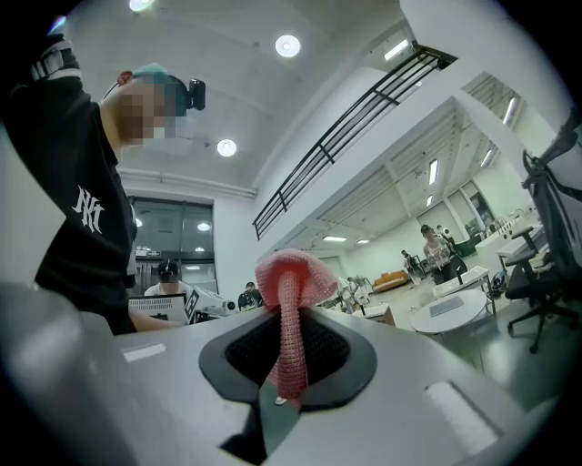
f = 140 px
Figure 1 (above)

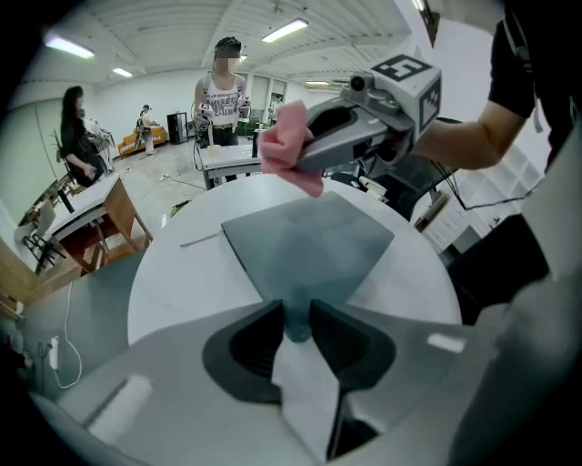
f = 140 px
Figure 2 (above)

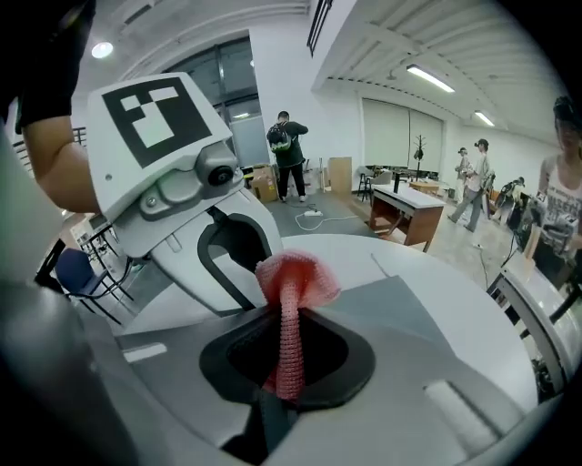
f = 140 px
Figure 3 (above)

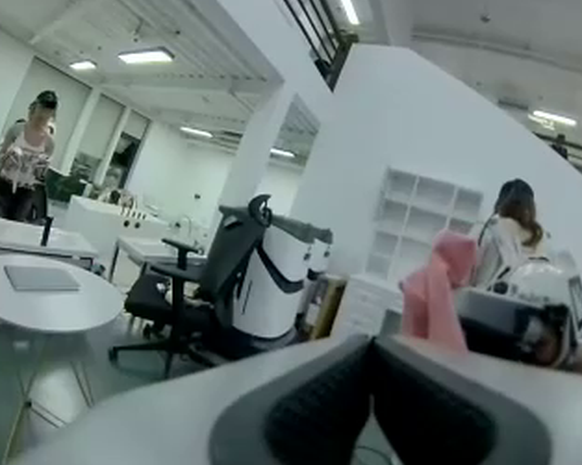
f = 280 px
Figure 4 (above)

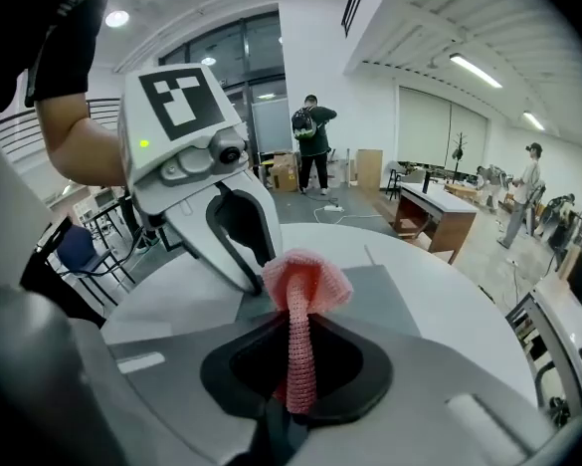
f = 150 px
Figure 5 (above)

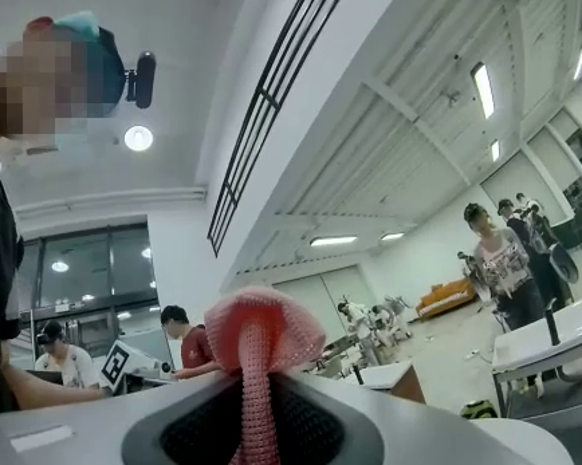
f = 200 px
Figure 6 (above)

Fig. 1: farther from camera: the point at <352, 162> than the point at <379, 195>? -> No
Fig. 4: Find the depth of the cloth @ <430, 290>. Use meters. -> The scene depth at the cloth @ <430, 290> is 0.18 m.
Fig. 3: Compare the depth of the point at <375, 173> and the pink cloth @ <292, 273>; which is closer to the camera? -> Out of the point at <375, 173> and the pink cloth @ <292, 273>, closest to the camera is the pink cloth @ <292, 273>.
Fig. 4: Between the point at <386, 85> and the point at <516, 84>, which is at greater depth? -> Comparing the point at <516, 84> and the point at <386, 85>, the more distant object is the point at <516, 84>.
